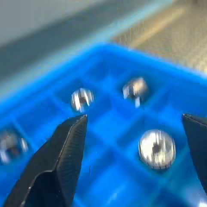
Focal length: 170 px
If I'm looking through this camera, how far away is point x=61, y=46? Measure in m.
Close to 0.383 m.
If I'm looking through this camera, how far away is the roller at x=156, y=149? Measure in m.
Close to 0.155 m.
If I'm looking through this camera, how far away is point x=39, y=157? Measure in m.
Close to 0.065 m.
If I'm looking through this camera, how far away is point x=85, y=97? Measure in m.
Close to 0.220 m.
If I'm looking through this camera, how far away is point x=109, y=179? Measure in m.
Close to 0.162 m.
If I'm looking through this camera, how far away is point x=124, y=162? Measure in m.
Close to 0.159 m.
